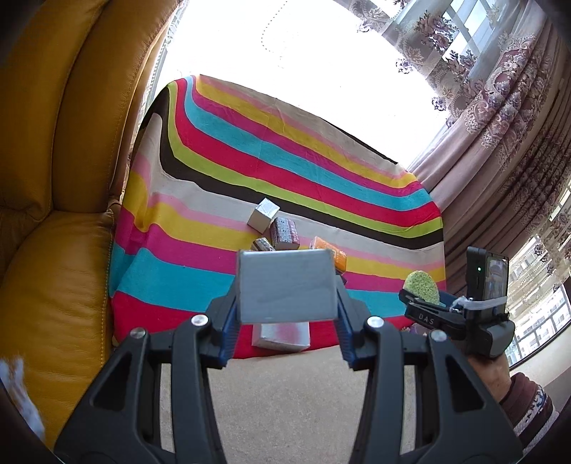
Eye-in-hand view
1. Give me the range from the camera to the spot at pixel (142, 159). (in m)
It's 0.229 meters away.
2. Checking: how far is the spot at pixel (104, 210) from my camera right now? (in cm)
Roughly 23.9 centimeters from the viewpoint.
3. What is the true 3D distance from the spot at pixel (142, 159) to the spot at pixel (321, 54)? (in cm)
Close to 54.4 centimeters.
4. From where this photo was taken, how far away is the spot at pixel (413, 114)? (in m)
Maybe 0.650 meters.
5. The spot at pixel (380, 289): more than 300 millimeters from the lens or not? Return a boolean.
True
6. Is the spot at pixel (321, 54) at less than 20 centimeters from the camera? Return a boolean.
False
